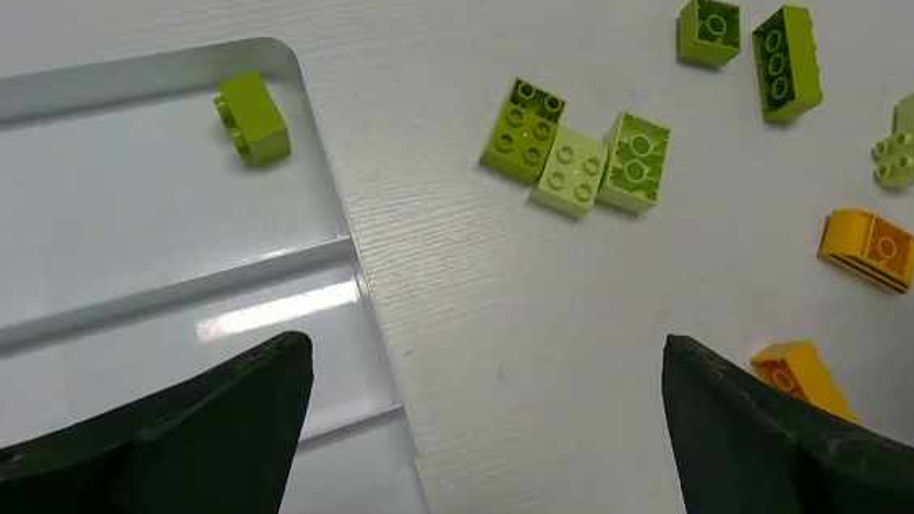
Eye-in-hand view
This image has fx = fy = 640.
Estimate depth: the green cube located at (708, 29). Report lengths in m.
Around 0.38 metres
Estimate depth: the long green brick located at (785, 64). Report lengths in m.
Around 0.39 metres
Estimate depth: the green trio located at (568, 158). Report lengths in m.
Around 0.34 metres
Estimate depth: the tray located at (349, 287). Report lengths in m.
Around 0.32 metres
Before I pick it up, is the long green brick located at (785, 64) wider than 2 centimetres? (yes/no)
Yes
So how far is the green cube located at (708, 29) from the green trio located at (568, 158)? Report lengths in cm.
Around 13 centimetres
